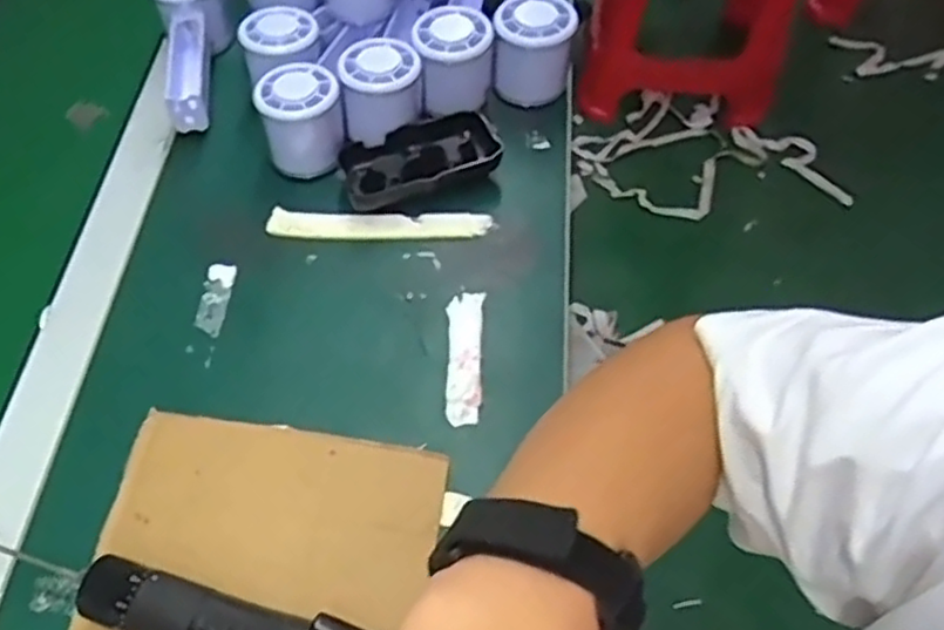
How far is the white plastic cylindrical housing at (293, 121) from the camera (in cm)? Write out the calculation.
Edges: (298, 63), (298, 179)
Physical size ≈ 8.3 cm
Size in the image = 179 − 63 = 116 px
Focal length ≈ 780 px
Distance from the camera = focal length × physical size / size in the image = 780 × 8.3 / 116 = 55.8 cm
